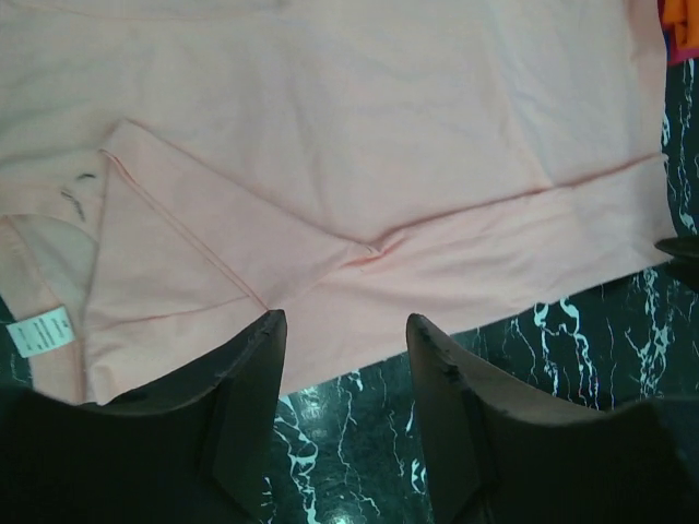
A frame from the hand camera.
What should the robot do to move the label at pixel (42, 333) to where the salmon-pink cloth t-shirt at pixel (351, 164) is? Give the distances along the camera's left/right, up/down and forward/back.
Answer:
Right by 21.0 cm, up by 13.2 cm, forward by 7.6 cm.
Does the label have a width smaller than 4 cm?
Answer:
Yes.
